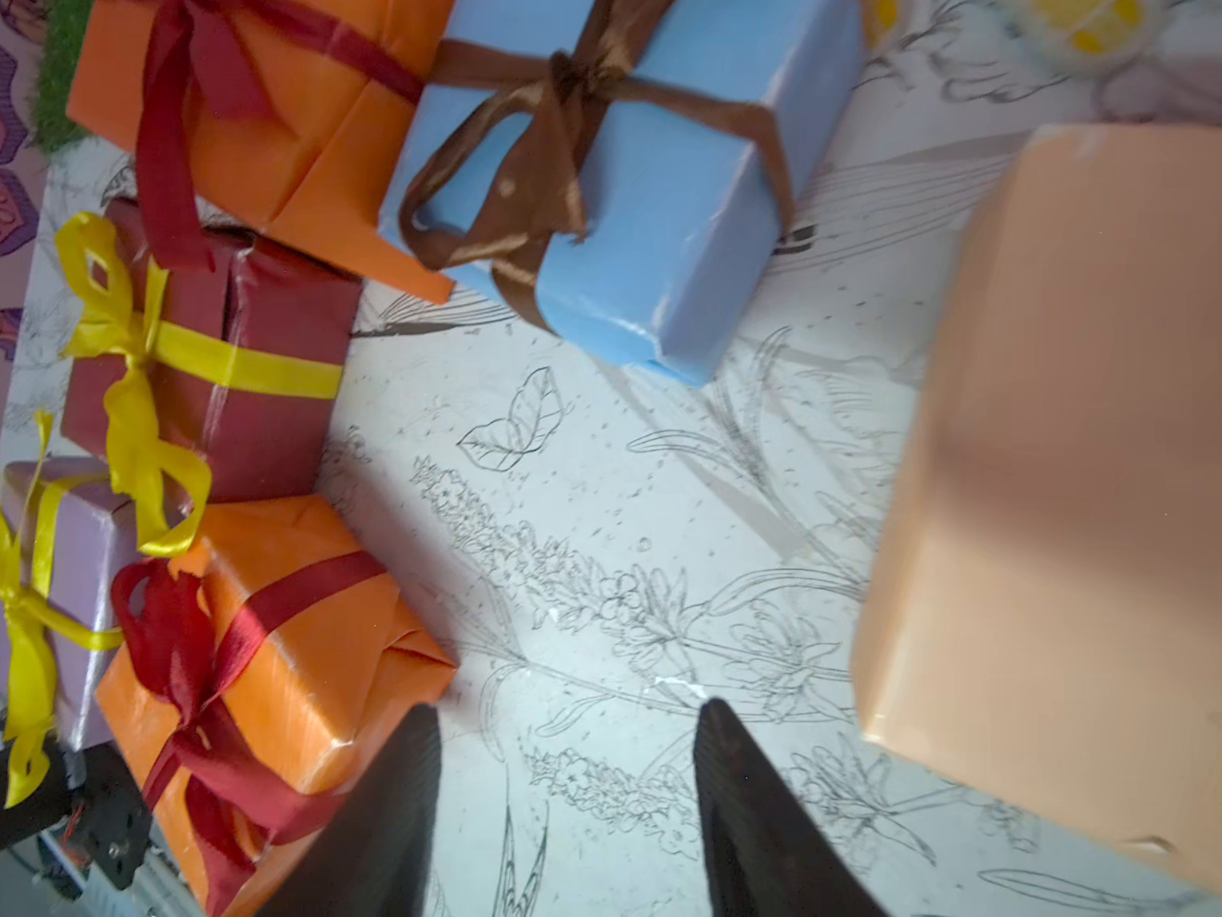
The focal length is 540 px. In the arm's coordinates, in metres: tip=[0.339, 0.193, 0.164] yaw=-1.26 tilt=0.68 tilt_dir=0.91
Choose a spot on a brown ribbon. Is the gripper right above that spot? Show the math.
Brown ribbon: pixel (564, 89)
Where the gripper would land: (714, 580)
Offset right in the image ≈ -0.029 m
Offset up in the image ≈ 0.158 m
Image right, in the arm's axes = (cos(yaw), sin(yaw)) = (cos(-1.26), sin(-1.26)) = (0.306, -0.952)
Image up, in the arm's axes = (-sin(yaw), cos(yaw)) = (0.952, 0.306)
Move = offset right * image right + offset up * image up = -0.029 * (0.306, -0.952) + 0.158 * (0.952, 0.306) = (0.142, 0.076) m
Goal = tip + move = (0.339, 0.193) + (0.142, 0.076) = (0.481, 0.269) m
Distance to move = sqrt(0.142^2 + 0.076^2) = 0.161 m
Lined up (within 0.02 m)? 0.161 >= 0.02, so no
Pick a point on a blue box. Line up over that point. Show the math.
Blue box: pixel (644, 292)
Where the gripper would land: (714, 580)
Offset right in the image ≈ -0.007 m
Offset up in the image ≈ 0.097 m
Image right, in the arm's axes = (cos(yaw), sin(yaw)) = (cos(-1.26), sin(-1.26)) = (0.306, -0.952)
Image up, in the arm's axes = (-sin(yaw), cos(yaw)) = (0.952, 0.306)
Move = offset right * image right + offset up * image up = -0.007 * (0.306, -0.952) + 0.097 * (0.952, 0.306) = (0.090, 0.036) m
Goal = tip + move = (0.339, 0.193) + (0.090, 0.036) = (0.429, 0.229) m
Distance to move = sqrt(0.090^2 + 0.036^2) = 0.097 m
Lined up before moving (within 0.02 m)? 0.097 >= 0.02, so no
